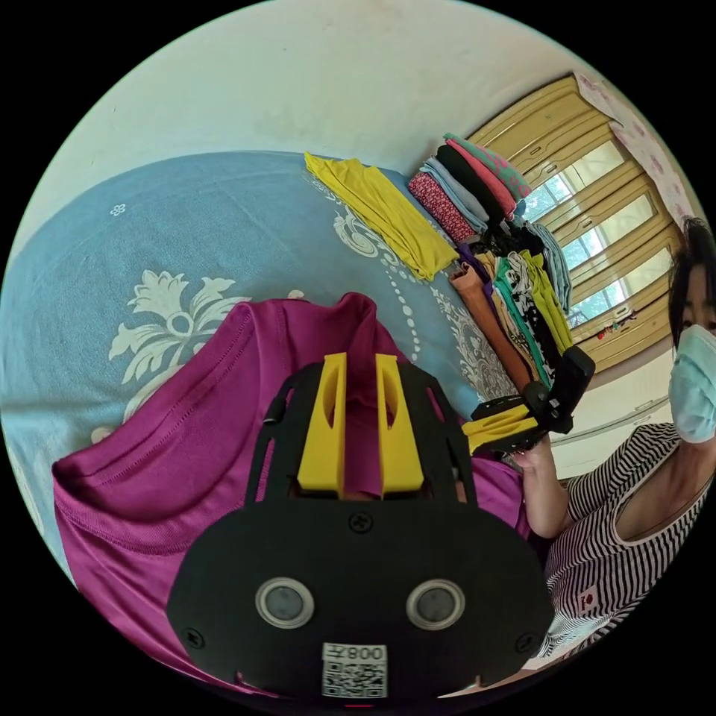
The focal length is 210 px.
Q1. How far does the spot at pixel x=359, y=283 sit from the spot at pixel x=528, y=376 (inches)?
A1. 28 in

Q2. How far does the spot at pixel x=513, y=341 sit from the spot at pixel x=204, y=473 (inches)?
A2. 32 in

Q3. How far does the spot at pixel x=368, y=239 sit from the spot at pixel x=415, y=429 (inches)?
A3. 20 in

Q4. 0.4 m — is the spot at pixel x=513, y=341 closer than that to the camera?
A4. Nope

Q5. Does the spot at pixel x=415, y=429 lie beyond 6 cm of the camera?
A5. Yep

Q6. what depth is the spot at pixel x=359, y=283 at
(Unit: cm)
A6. 37 cm

